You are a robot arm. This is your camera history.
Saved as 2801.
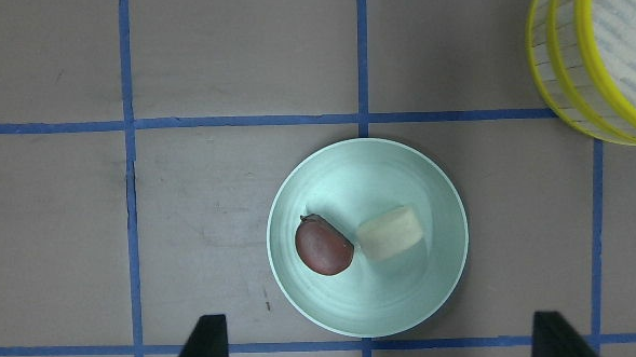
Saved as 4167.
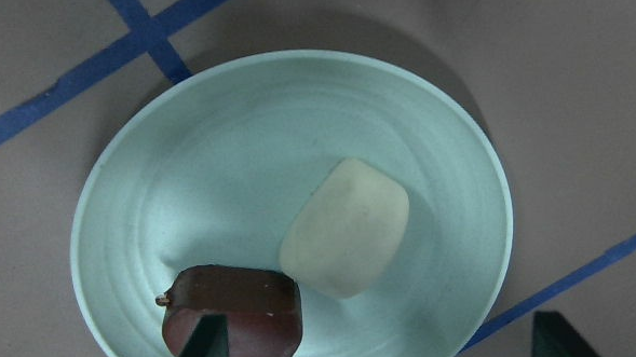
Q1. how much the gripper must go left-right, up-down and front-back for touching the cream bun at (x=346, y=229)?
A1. left by 0.9 cm, then up by 1.2 cm, then forward by 7.2 cm

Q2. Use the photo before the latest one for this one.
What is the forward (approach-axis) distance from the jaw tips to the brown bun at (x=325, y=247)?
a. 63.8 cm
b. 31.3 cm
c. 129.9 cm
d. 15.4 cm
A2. b

